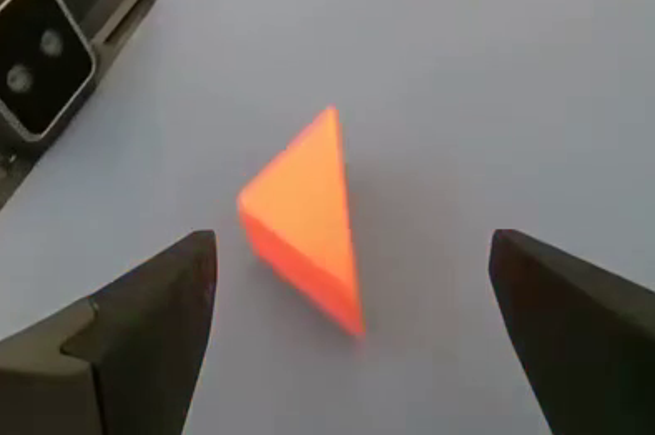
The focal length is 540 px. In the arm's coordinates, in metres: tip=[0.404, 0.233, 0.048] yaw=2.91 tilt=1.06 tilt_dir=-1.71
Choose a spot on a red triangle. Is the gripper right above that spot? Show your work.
Red triangle: at (305, 219)
Going straight down, the gripper lands at: (363, 311)
Offset right in the image ~ -0.013 m
Offset up in the image ~ 0.019 m
Image right, in the arm's axes = (cos(yaw), sin(yaw)) = (cos(2.91), sin(2.91)) = (-0.973, 0.230)
Image up, in the arm's axes = (-sin(yaw), cos(yaw)) = (-0.230, -0.973)
Move = offset right * image right + offset up * image up = -0.013 * (-0.973, 0.230) + 0.019 * (-0.230, -0.973) = (0.008, -0.021) m
Target = tip + move = (0.404, 0.233) + (0.008, -0.021) = (0.412, 0.212) m
Length of the move = sqrt(0.008**2 + (-0.021)**2) = 0.022 m
Lined up (within 0.02 m)? 0.022 >= 0.02, so no
